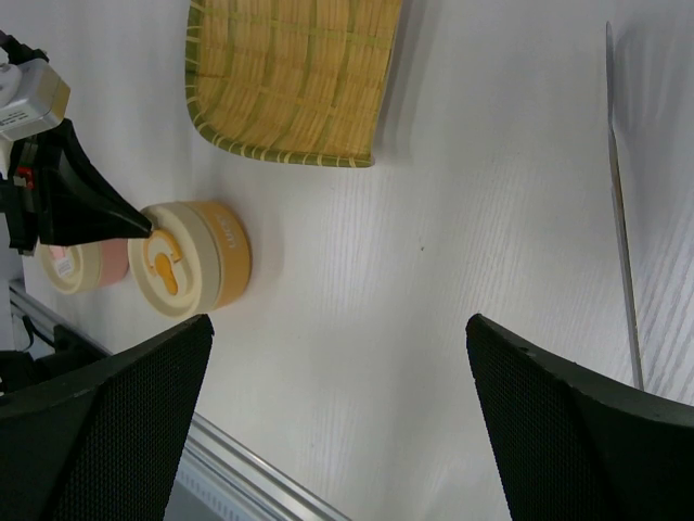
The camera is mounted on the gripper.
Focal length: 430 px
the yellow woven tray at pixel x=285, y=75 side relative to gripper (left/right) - Left.
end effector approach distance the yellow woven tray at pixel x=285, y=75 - 272mm.
